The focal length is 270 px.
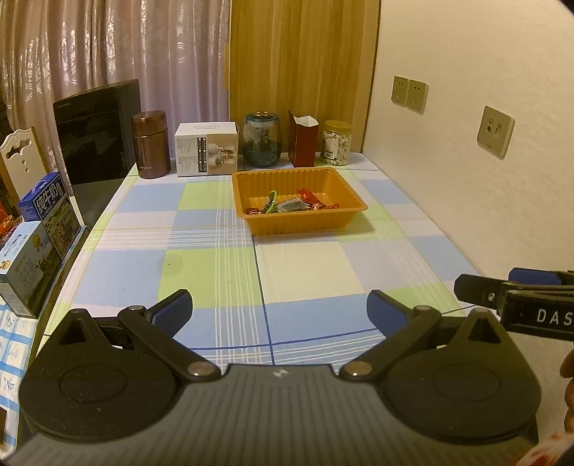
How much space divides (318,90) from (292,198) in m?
0.457

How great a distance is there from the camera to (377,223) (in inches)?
24.39

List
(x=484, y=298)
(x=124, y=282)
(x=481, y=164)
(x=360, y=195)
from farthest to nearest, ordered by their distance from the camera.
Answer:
(x=360, y=195) → (x=481, y=164) → (x=124, y=282) → (x=484, y=298)

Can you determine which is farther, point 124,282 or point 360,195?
point 360,195

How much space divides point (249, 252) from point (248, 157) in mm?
401

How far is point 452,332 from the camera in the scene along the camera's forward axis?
0.249 feet

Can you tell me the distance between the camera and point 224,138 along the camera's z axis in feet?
2.370

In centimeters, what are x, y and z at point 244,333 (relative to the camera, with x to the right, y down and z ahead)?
(-5.3, 15.6, 36.8)

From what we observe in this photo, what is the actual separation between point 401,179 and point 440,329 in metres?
0.786

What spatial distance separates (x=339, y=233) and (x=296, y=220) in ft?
0.356

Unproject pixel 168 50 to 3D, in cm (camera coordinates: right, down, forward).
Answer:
(-68.8, -108.5, 128.6)

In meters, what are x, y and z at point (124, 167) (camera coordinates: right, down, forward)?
(-0.617, -0.236, 0.914)

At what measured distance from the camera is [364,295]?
43.6 cm

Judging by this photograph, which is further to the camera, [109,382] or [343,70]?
[343,70]

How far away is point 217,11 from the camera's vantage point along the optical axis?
117.8 cm

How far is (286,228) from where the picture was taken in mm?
554

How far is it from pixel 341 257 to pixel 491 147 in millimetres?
404

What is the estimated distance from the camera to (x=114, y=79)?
128.4cm

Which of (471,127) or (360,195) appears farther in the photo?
(360,195)

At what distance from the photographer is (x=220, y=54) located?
4.401 feet

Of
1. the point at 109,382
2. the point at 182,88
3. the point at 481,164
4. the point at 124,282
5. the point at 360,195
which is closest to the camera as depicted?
the point at 109,382

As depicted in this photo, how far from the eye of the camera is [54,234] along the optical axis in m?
0.730

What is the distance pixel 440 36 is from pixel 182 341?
86.6 centimetres
